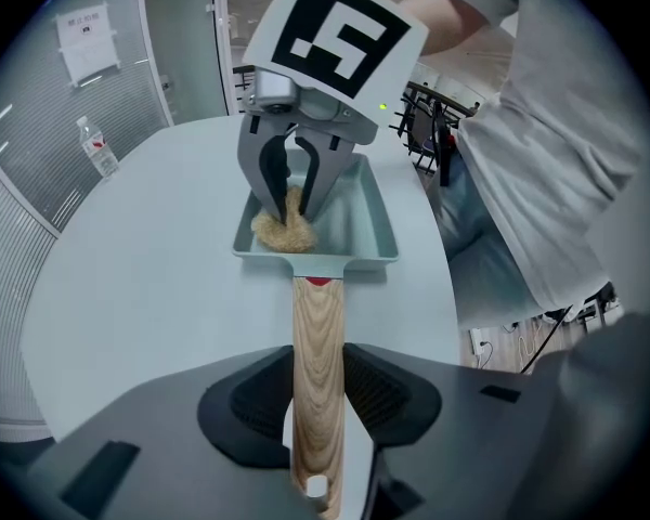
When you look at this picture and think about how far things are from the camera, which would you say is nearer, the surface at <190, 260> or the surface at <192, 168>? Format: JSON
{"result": "surface at <190, 260>"}
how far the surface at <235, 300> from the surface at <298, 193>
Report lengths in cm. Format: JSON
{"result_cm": 12.8}
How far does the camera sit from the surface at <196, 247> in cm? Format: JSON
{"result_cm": 16.8}
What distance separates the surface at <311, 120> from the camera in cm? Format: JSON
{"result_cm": 10.1}
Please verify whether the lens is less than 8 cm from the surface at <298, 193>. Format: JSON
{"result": false}
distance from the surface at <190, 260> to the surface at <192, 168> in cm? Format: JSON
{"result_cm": 22.6}
